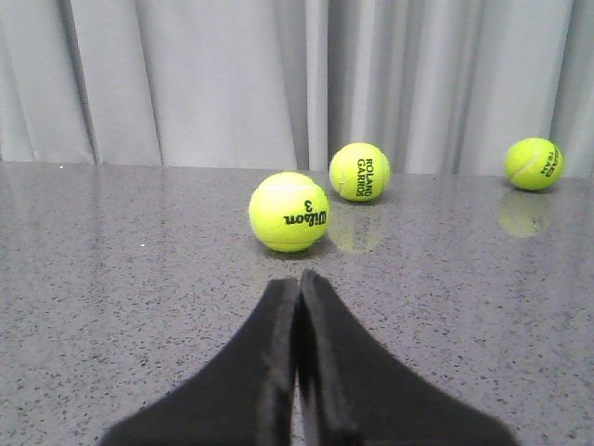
Locate the can and estimate the distance from the camera (centimeters).
Answer:
I don't see the can anywhere in the frame.
Do you have the Wilson ball in sight?
Answer:
Yes.
